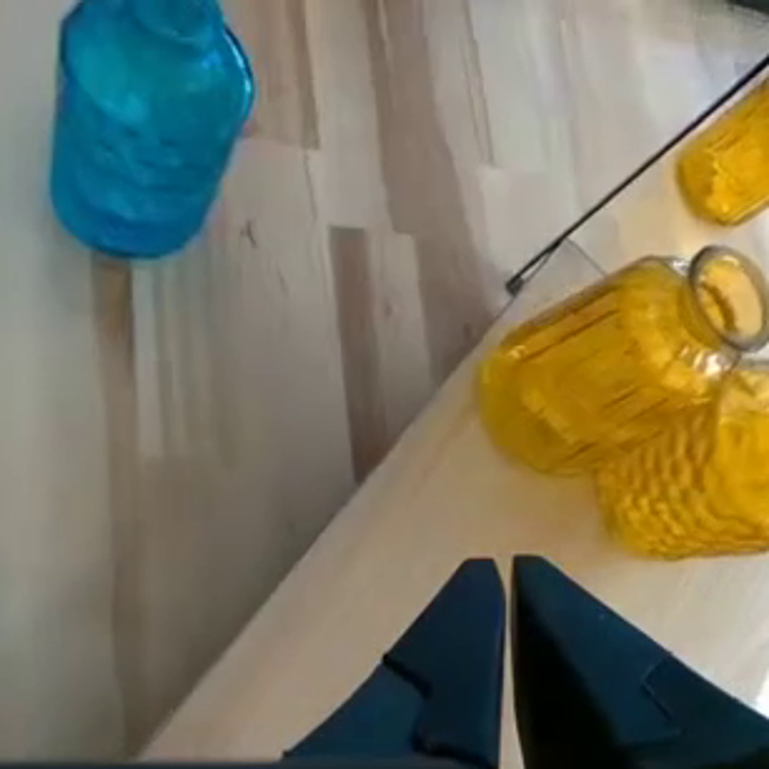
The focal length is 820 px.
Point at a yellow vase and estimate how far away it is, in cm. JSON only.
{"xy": [622, 359], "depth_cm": 27.1}
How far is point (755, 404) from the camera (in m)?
0.280
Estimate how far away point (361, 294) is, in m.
0.378
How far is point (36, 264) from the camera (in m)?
0.316
